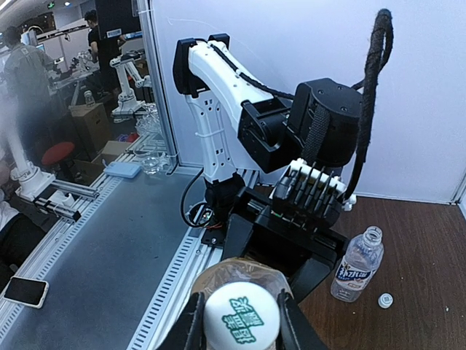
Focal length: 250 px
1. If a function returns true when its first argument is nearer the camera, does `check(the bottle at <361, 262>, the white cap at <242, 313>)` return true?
no
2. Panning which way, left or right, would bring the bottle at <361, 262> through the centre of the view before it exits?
right
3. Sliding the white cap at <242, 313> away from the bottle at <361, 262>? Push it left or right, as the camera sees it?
left
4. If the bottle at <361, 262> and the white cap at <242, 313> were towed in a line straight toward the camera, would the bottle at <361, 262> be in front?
no
